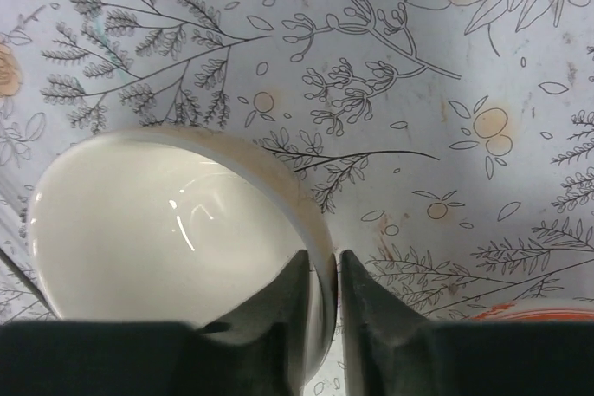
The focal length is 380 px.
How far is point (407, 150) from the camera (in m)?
0.16
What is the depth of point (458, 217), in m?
0.17
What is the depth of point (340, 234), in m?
0.18
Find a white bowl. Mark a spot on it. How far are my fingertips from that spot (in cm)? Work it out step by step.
Where the fingertips would meet: at (324, 258), depth: about 14.9 cm
White bowl: at (173, 217), depth: about 17.9 cm
Forward = object depth - fingertip depth = 17.9 - 14.9 = 3.0 cm
Right of the fingertips: about -7.2 cm
Down from the fingertips: about -1.6 cm
Distance = sqrt(forward^2 + right^2 + down^2) = sqrt(3.0^2 + (-7.2)^2 + (-1.6)^2) = 8.0 cm
